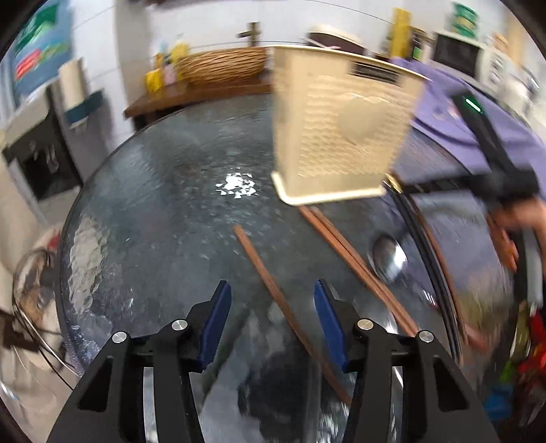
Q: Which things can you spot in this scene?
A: I can see brown chopsticks, spoons, a cream container, a wicker basket, a purple cloth, a person's hand and blue-tipped gripper fingers.
Q: Report the depth value at pixel (285, 132).
A: 0.172 meters
Q: From this vantage point, how far off is the spoon seen at (387, 256)?
A: 0.182 meters
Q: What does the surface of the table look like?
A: It is dark, glossy and reflective, with mottled lighter patches.
Q: How much distance separates the camera from the single brown chopstick seen at (274, 293)?
A: 0.159 meters
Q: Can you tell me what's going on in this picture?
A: A gripper with blue-tipped fingers is held over a dark, shiny table where chopsticks and spoons lie near a cream container, with another gripper-like device and a hand at the right.
